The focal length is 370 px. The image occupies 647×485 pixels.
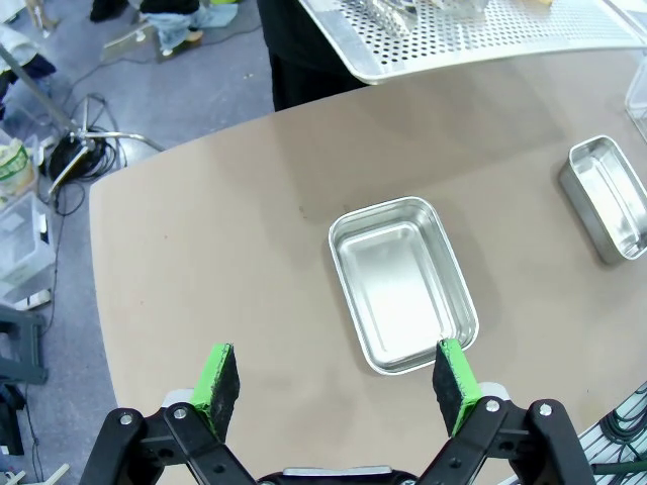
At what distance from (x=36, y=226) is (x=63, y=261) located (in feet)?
0.71

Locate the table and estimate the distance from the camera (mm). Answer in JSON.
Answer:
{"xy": [201, 263], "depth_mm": 456}

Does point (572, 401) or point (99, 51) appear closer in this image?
point (572, 401)

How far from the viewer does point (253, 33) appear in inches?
69.35

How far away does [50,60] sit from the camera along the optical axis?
1939 millimetres

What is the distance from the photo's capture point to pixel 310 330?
42.2 cm

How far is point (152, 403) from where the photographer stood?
40.3 centimetres

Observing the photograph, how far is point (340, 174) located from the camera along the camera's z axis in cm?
48.2

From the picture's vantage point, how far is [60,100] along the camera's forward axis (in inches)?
69.47

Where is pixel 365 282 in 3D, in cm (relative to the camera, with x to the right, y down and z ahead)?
(5.0, 4.1, 43.3)

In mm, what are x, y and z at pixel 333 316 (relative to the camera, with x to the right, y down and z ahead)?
(12, 81, 426)

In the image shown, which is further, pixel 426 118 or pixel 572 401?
pixel 426 118

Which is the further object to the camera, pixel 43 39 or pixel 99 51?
pixel 43 39

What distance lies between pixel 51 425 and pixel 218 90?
178.7 cm

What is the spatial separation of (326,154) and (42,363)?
165.6cm

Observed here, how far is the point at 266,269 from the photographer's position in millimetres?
449

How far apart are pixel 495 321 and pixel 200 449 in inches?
16.16

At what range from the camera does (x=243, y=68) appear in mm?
1676
